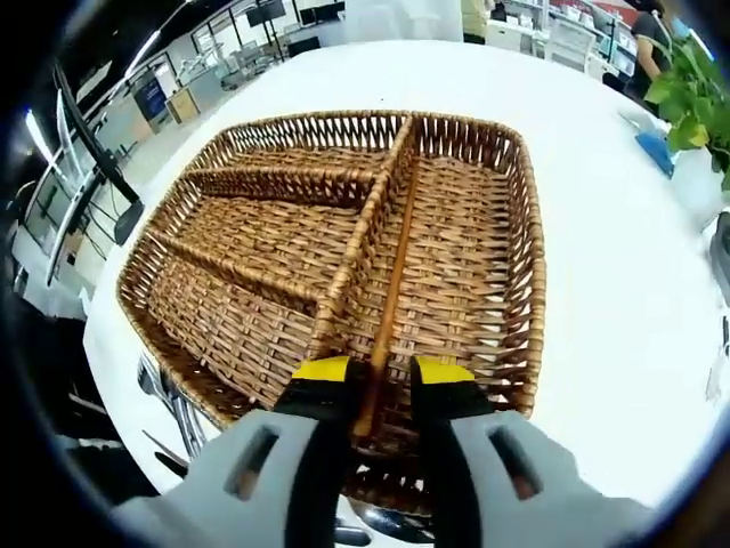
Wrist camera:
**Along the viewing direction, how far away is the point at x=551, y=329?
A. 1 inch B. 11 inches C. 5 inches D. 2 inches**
C. 5 inches

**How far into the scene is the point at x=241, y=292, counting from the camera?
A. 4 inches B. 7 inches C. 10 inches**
B. 7 inches

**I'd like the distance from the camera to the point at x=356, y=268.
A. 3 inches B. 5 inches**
B. 5 inches

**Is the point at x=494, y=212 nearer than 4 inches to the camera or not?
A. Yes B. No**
B. No

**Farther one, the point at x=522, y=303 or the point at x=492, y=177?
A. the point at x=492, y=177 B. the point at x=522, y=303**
A. the point at x=492, y=177

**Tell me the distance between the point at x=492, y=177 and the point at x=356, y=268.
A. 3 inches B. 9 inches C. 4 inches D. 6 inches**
D. 6 inches

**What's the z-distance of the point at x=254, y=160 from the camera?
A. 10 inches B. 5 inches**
A. 10 inches

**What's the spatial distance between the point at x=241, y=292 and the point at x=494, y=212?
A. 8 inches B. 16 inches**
A. 8 inches

